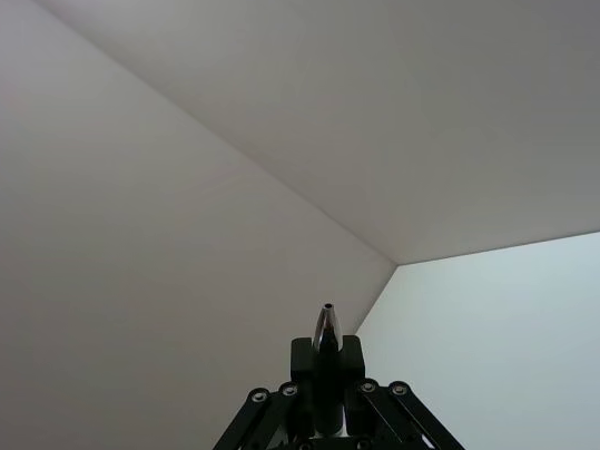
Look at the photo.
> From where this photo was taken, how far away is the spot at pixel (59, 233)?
approx. 70.9 cm
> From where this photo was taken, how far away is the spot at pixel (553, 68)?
approx. 29.0 cm
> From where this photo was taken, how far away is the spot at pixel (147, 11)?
approx. 55.5 cm
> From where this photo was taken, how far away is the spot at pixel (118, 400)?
approx. 69.9 cm
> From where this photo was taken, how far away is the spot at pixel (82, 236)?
approx. 71.7 cm
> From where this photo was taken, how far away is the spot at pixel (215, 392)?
approx. 73.8 cm
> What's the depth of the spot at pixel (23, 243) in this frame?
approx. 69.3 cm
